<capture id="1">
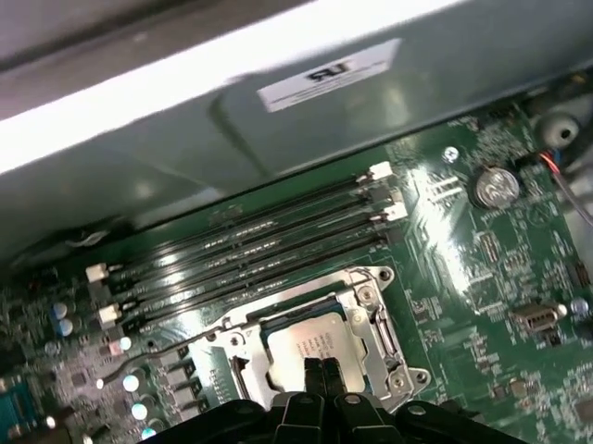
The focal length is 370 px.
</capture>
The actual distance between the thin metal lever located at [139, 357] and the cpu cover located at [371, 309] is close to 12.2 centimetres.
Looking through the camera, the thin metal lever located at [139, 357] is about 18.9 centimetres away.
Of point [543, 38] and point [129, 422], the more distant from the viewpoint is point [129, 422].
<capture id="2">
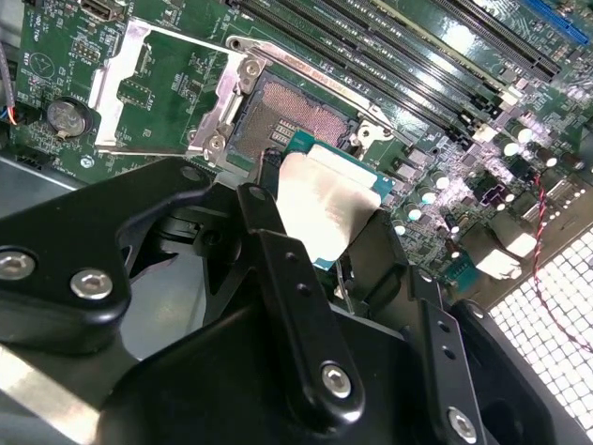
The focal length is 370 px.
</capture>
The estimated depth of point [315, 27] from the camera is 17.7 centimetres.
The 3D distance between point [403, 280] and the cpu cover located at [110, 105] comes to 13.5 centimetres.
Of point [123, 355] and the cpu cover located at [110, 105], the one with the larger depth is the cpu cover located at [110, 105].
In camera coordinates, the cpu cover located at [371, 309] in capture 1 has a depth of 18.3 centimetres.
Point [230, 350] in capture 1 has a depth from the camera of 18.5 centimetres.
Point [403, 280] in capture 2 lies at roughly 11.8 centimetres from the camera.
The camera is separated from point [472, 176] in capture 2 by 22.6 centimetres.
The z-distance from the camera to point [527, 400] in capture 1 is 18.4 centimetres.
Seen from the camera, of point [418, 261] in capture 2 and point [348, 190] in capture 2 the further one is point [418, 261] in capture 2.
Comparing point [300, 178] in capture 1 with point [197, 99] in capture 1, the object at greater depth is point [300, 178] in capture 1.
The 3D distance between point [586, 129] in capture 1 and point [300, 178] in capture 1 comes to 15.7 centimetres.
